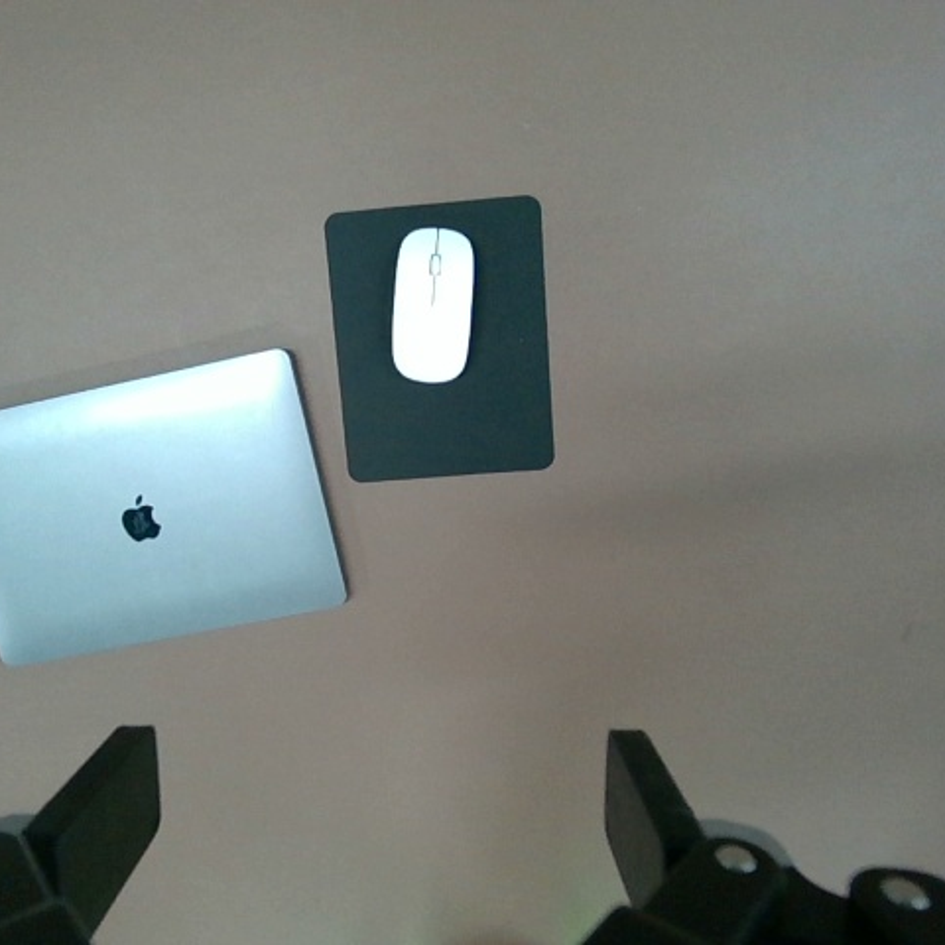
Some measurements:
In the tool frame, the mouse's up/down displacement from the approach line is one hundred seventy millimetres up.
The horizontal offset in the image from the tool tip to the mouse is thirteen millimetres right.
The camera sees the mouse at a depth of five hundred sixty-four millimetres.
